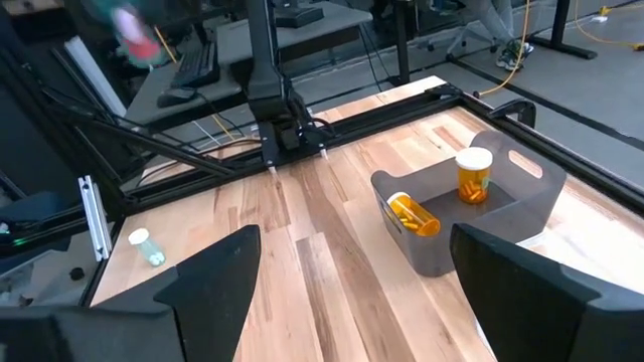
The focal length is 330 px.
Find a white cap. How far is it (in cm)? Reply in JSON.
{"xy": [475, 156], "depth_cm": 43.9}
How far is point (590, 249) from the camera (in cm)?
37.1
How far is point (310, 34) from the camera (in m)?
0.950
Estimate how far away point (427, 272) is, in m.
0.386
